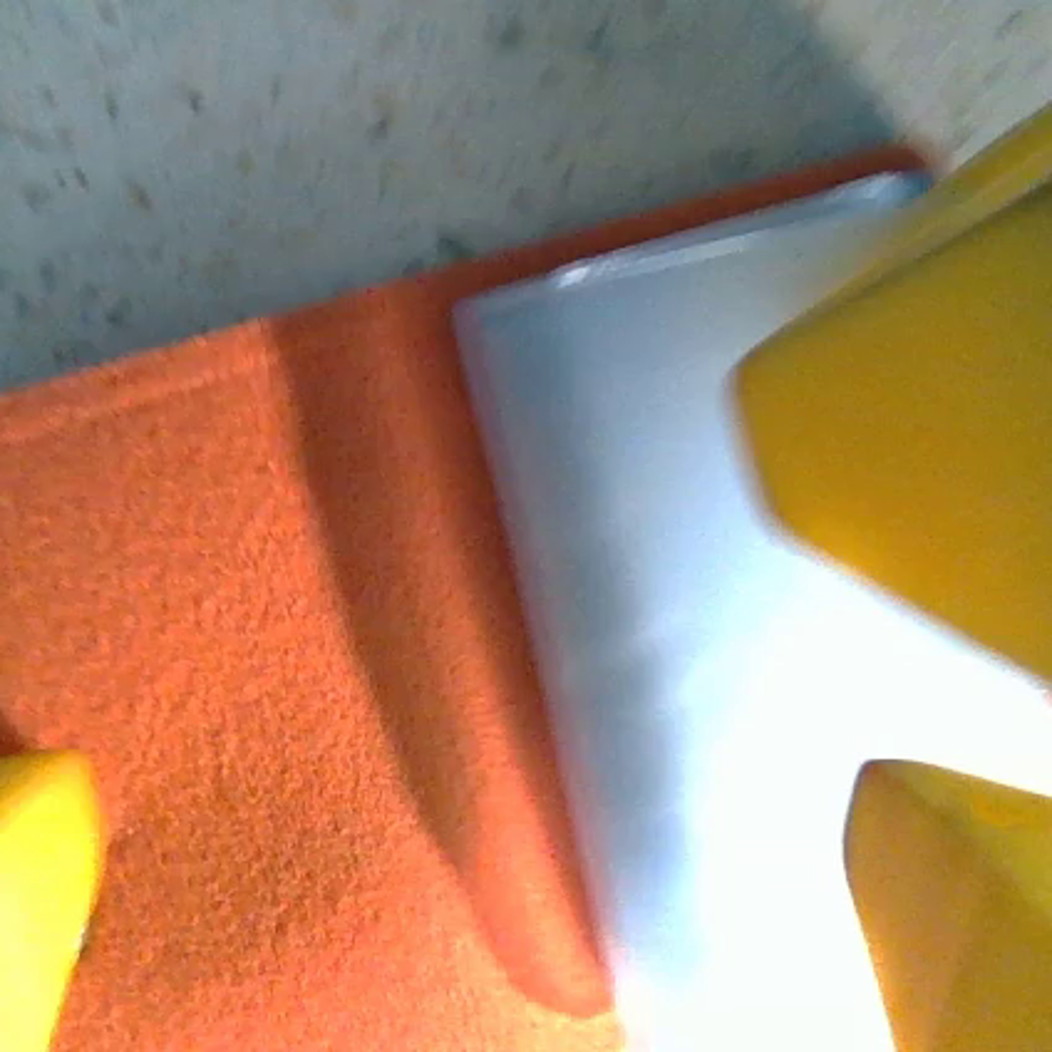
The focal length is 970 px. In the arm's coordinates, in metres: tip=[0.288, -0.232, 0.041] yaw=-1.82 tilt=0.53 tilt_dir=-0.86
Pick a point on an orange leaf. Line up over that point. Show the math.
Orange leaf: at (209, 681)
Going straight down, the gripper lands at: (400, 723)
Gap right in the image ≈ -0.022 m
Gap up in the image ≈ 0.007 m
Image right, in the arm's axes = (cos(yaw), sin(yaw)) = (cos(-1.82), sin(-1.82)) = (-0.247, -0.969)
Image up, in the arm's axes = (-sin(yaw), cos(yaw)) = (0.969, -0.247)
Move = gap right × image right + gap up × image up = -0.022 × (-0.247, -0.969) + 0.007 × (0.969, -0.247) = (0.012, 0.020) m
Target = tip + move = (0.288, -0.232) + (0.012, 0.020) = (0.300, -0.212) m
Distance to move = √(0.012² + 0.020²) = 0.023 m
Already lined up (within 0.02 m)? 0.023 ≥ 0.02, so no
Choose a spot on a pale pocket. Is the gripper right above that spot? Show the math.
Pale pocket: at (656, 581)
Going straight down, the gripper lands at: (400, 723)
Gap right in the image ≈ 0.035 m
Gap up in the image ≈ 0.016 m
Image right, in the arm's axes = (cos(yaw), sin(yaw)) = (cos(-1.82), sin(-1.82)) = (-0.247, -0.969)
Image up, in the arm's axes = (-sin(yaw), cos(yaw)) = (0.969, -0.247)
Move = gap right × image right + gap up × image up = 0.035 × (-0.247, -0.969) + 0.016 × (0.969, -0.247) = (0.007, -0.038) m
Target = tip + move = (0.288, -0.232) + (0.007, -0.038) = (0.295, -0.270) m
Distance to move = √(0.007² + (-0.038)²) = 0.039 m
Lined up (within 0.02 m)? 0.039 ≥ 0.02, so no
